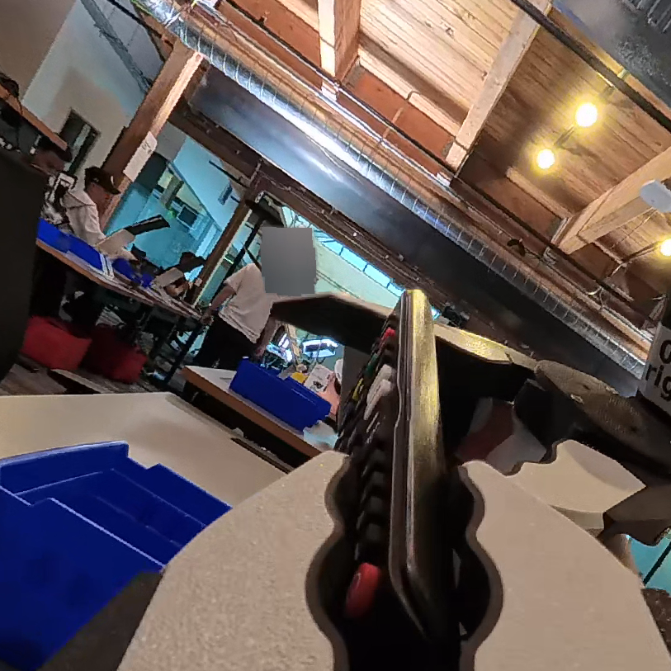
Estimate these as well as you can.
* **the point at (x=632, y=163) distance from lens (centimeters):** 500
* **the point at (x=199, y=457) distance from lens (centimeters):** 133
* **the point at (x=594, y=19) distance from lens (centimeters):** 273
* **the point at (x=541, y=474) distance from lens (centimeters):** 17
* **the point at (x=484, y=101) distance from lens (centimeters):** 491
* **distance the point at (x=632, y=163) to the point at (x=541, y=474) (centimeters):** 539
